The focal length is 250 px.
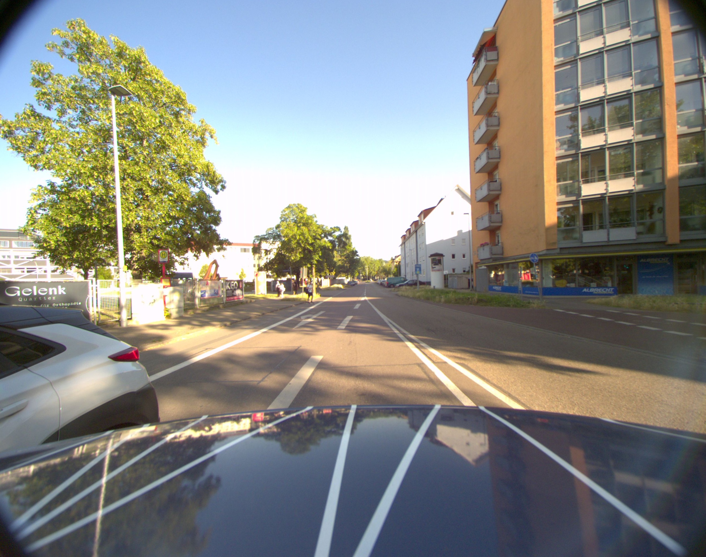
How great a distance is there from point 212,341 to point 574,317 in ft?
43.7

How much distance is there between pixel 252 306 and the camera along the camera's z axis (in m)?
17.0

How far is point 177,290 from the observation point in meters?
11.5

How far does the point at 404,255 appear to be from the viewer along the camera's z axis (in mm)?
75895

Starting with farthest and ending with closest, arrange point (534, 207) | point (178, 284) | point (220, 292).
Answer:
point (534, 207) > point (220, 292) > point (178, 284)

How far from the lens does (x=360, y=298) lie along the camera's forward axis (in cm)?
2290

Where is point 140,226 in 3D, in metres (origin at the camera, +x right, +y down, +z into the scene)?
(-11.59, -2.94, 13.42)

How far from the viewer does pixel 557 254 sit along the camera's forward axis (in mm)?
15066

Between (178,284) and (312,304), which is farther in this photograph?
(312,304)

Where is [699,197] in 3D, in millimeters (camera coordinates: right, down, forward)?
(19023, -4645, 13684)

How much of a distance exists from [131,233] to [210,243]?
3643mm

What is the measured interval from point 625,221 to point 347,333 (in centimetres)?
1889

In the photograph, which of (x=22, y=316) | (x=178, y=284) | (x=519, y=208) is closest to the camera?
(x=22, y=316)

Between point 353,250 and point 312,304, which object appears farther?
point 353,250

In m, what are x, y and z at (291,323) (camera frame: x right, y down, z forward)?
(-2.69, 1.79, 10.58)

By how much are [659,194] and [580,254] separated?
190 inches

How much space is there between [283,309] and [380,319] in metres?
7.68

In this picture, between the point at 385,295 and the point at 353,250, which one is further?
the point at 353,250

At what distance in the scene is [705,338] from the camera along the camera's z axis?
21.7 feet

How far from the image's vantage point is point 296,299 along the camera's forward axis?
21.5 meters

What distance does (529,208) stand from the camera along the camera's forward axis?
57.7ft

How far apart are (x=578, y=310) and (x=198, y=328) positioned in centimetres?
1656

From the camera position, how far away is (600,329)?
7.93m
